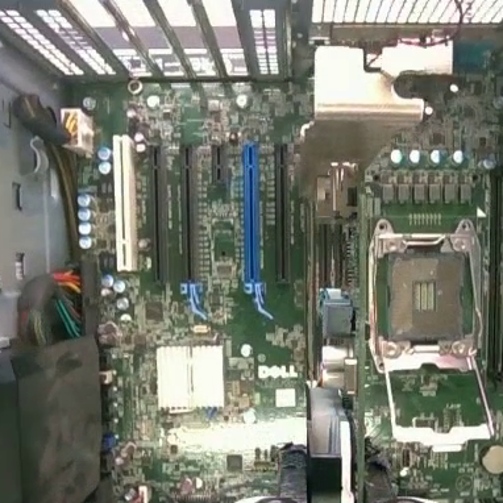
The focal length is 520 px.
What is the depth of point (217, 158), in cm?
33.9
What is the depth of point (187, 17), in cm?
25.5
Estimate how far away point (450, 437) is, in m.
0.308
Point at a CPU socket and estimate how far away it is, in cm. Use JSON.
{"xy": [425, 275], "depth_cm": 34.9}
